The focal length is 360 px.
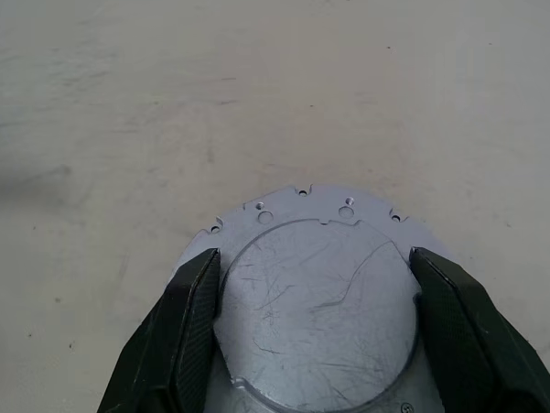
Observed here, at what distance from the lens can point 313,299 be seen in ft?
0.307

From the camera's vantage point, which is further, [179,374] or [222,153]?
[222,153]

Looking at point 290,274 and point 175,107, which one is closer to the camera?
point 290,274

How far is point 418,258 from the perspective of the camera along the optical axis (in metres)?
0.096

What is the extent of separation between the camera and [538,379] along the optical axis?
6.1 cm

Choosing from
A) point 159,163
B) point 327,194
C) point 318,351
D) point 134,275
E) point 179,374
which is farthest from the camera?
point 159,163

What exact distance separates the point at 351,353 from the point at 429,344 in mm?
19

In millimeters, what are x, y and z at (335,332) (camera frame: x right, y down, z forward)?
(15, 31, 89)

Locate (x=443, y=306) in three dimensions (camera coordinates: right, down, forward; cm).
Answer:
(3.9, 2.3, 8.2)

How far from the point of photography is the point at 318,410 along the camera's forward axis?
0.080 m

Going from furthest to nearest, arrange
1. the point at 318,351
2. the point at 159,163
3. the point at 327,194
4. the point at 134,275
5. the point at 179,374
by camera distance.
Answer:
the point at 159,163 > the point at 134,275 > the point at 327,194 > the point at 318,351 > the point at 179,374

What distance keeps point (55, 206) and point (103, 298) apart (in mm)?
59

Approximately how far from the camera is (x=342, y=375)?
8.3cm

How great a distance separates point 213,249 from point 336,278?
0.035 m

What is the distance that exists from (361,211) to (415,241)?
0.018 m

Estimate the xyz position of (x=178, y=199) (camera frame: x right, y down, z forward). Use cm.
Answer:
(-4.5, -0.3, 17.0)

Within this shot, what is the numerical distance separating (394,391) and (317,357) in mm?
19

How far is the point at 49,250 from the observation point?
0.157 m

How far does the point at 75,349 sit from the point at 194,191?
3.16 inches

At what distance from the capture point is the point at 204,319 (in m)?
0.084

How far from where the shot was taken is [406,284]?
0.312 feet

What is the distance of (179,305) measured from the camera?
0.077m
